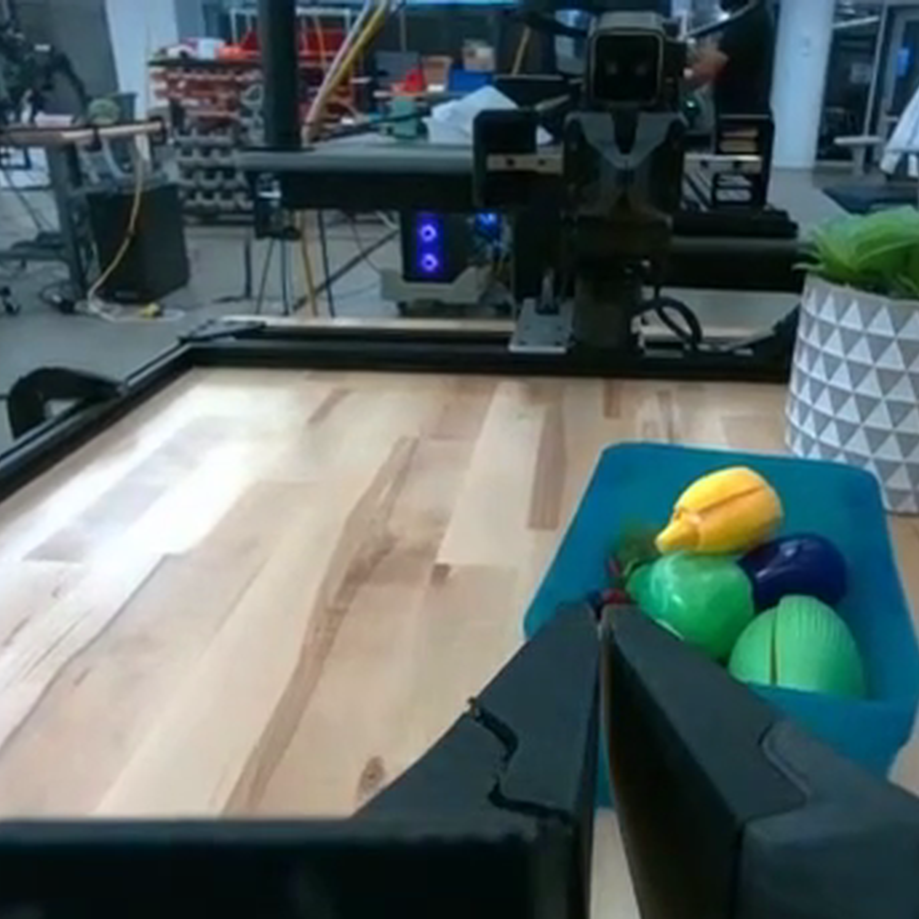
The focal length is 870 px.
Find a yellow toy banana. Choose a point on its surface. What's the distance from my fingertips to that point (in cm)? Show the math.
Where the fingertips would meet: pixel (600, 640), depth ≈ 11.0 cm
Yellow toy banana: pixel (730, 516), depth ≈ 36.9 cm
Ahead = object depth - fingertip depth = 36.9 - 11.0 = 25.9 cm
Right of the fingertips ≈ 7.9 cm
Down from the fingertips ≈ -0.7 cm
Straight-line distance = √(ahead² + right² + down²) = √(25.9² + 7.9² + (-0.7)²) = 27.1 cm
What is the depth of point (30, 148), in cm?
366.2
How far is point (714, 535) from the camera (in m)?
0.368
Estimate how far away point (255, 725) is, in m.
0.350
